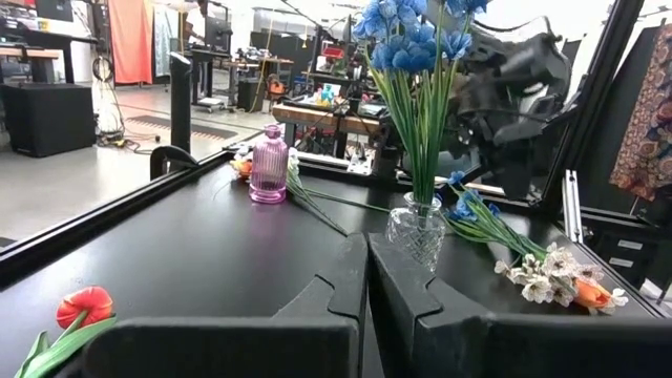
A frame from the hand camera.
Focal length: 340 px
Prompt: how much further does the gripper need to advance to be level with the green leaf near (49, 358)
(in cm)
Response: Approx. 8.5 centimetres.

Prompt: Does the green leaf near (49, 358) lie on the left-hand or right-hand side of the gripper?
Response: Left.

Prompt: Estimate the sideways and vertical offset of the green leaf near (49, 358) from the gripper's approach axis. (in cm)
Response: Left by 21.3 centimetres / down by 13.5 centimetres.

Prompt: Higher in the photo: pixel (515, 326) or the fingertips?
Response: The fingertips.

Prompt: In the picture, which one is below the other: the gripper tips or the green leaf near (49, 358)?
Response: The green leaf near (49, 358).

